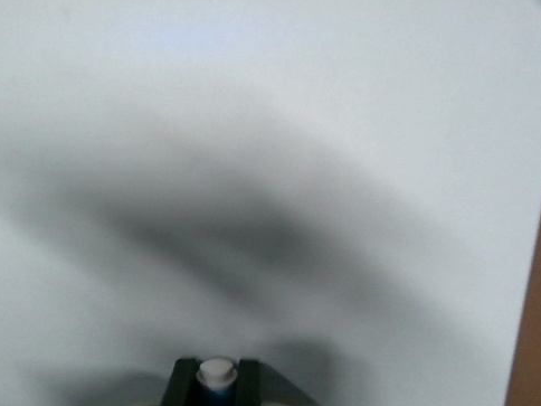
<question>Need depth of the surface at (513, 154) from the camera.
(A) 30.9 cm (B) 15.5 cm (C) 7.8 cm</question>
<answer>B</answer>
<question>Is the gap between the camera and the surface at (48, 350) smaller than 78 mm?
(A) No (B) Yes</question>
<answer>A</answer>
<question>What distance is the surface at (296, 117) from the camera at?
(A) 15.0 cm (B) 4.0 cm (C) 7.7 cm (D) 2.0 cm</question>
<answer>A</answer>
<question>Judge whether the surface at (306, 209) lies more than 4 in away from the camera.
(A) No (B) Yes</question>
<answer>B</answer>
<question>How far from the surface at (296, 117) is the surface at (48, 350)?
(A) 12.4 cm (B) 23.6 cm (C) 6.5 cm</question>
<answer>A</answer>
